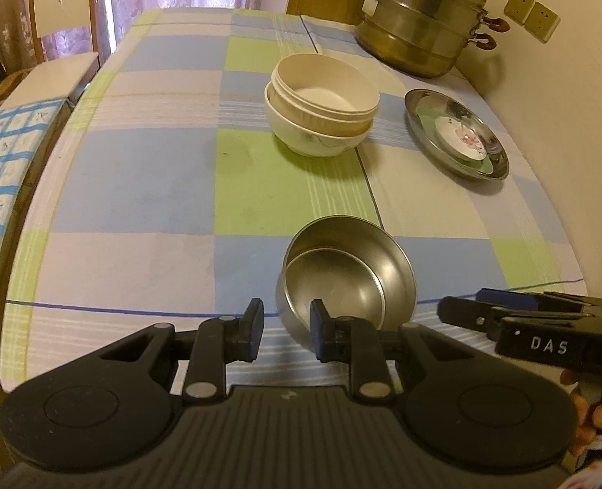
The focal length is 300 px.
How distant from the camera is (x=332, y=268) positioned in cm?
26.8

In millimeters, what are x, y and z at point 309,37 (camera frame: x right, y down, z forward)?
(22, -443, 527)

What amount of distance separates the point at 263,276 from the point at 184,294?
2.80 inches

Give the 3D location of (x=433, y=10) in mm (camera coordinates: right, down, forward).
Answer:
(263, -449, 396)

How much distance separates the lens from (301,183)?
32.0cm

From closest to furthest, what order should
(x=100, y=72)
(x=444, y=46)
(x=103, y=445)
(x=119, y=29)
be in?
(x=103, y=445) < (x=100, y=72) < (x=444, y=46) < (x=119, y=29)

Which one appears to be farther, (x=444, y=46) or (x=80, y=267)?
(x=444, y=46)

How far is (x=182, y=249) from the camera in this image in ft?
0.82

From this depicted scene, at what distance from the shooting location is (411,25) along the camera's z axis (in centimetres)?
43.6

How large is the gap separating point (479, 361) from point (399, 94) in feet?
1.76

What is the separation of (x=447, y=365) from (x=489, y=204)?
42.1cm

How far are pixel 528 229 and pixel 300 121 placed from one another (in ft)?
1.36

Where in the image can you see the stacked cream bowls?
[322,105]

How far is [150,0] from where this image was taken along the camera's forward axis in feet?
3.22

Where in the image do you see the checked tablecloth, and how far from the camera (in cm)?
[137,188], 26.5 cm

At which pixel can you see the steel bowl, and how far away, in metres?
(348, 284), 0.267 metres

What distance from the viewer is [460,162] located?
40.1cm

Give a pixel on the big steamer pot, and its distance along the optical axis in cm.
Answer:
[424, 25], 42.7 cm

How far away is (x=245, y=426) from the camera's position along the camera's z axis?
0.163ft

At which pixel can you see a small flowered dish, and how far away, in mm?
(461, 138), 445 mm

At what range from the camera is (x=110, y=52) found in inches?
45.00
